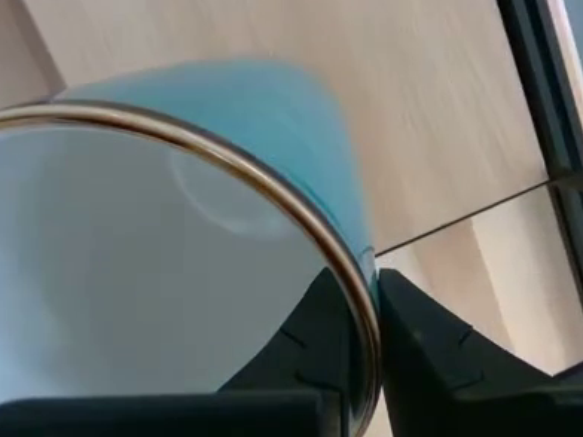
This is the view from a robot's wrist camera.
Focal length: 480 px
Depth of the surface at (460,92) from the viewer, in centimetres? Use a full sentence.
The surface at (460,92) lies at roughly 23.0 cm from the camera.
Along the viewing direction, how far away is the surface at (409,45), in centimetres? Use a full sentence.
The range from the camera to the surface at (409,45) is 22.5 cm.
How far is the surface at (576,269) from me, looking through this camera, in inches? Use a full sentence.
The range from the camera to the surface at (576,269) is 11.8 in.
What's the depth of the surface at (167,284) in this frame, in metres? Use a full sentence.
The range from the camera to the surface at (167,284) is 0.137 m.
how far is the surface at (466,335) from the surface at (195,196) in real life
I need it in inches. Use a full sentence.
The surface at (195,196) and the surface at (466,335) are 3.5 in apart.
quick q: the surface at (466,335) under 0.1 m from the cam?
yes
